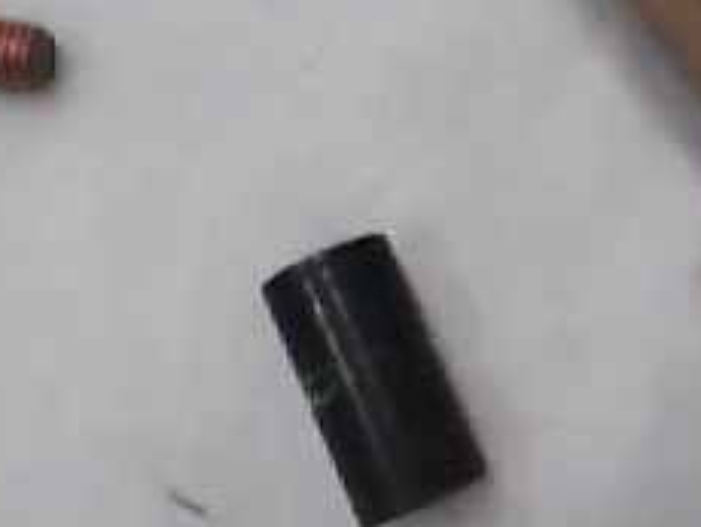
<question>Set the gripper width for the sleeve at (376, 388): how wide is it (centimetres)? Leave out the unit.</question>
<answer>1.8</answer>
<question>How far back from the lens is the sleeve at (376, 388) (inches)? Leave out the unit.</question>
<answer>7.4</answer>
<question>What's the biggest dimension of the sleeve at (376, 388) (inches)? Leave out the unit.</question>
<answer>1.4</answer>
